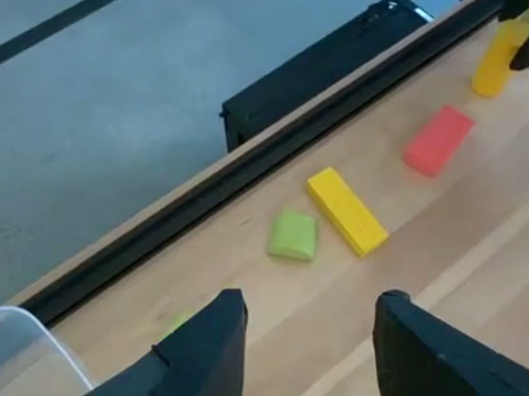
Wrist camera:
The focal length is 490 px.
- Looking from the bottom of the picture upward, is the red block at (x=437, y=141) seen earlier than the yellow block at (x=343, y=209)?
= no
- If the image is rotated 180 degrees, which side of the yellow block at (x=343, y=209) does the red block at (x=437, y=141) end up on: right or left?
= left
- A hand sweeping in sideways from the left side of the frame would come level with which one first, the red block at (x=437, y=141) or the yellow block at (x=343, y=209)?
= the yellow block
